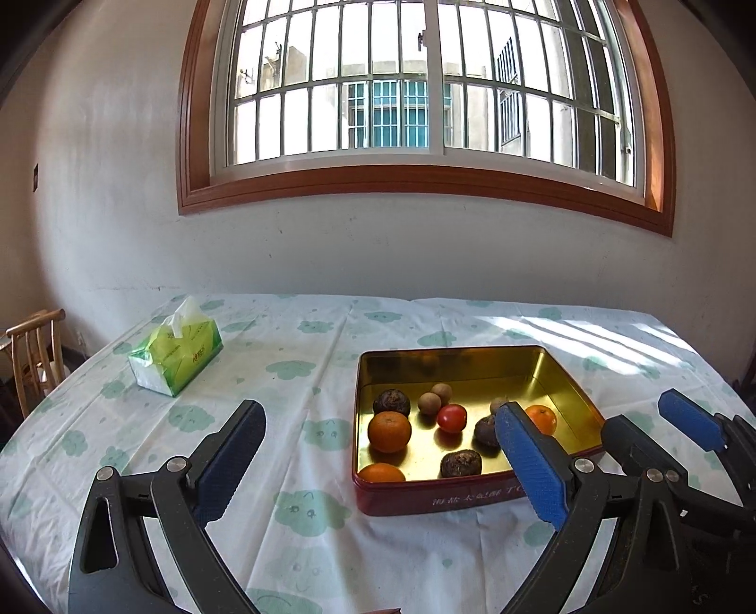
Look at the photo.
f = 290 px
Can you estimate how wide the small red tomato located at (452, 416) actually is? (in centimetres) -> 3.0
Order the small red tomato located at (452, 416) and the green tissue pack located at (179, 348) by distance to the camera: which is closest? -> small red tomato
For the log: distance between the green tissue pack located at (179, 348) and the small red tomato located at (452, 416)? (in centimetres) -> 35.4
